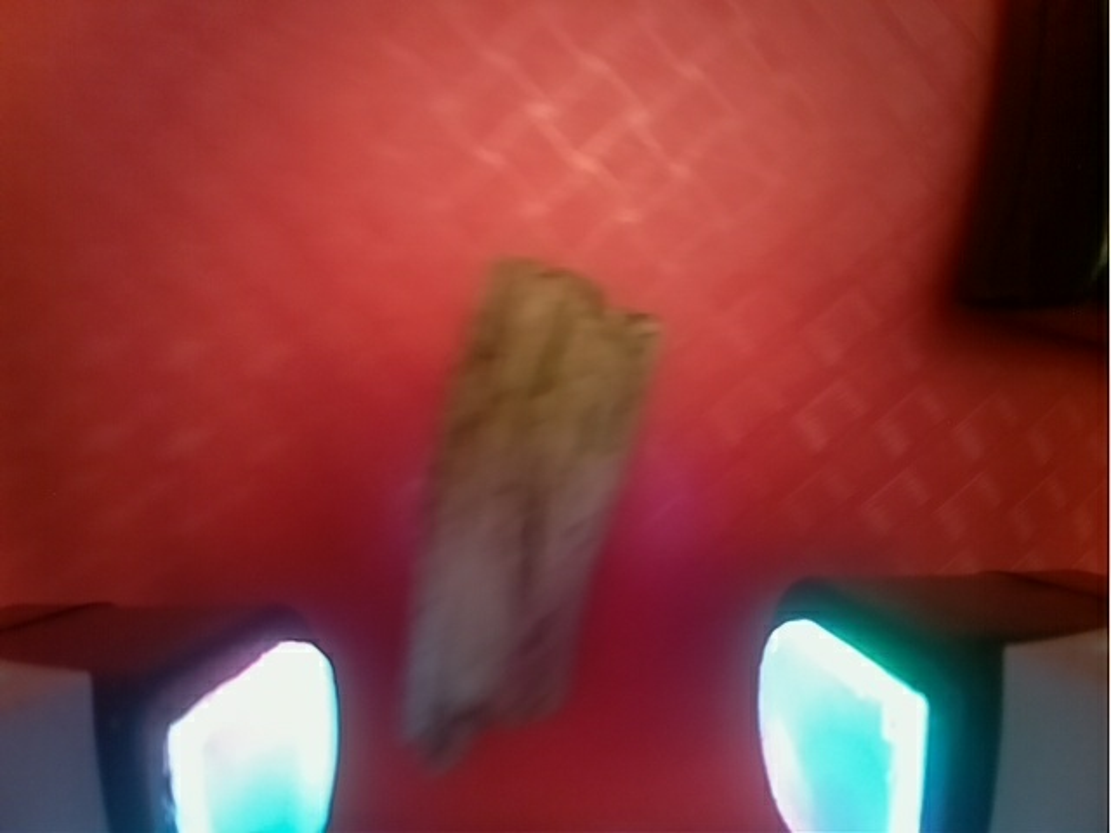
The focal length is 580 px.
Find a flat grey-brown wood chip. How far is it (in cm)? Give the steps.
Location: (523, 519)
Endpoints: (428, 491), (599, 542)
Size in the image = √((599 − 428)² + (542 − 491)²) = 178 px
Real size ≈ 2.3 cm
Depth = focal length × real size / size in the image = 580 × 2.3 / 178 = 7.5 cm
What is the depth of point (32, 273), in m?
0.069
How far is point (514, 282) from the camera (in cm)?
6.9
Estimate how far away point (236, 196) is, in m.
0.068
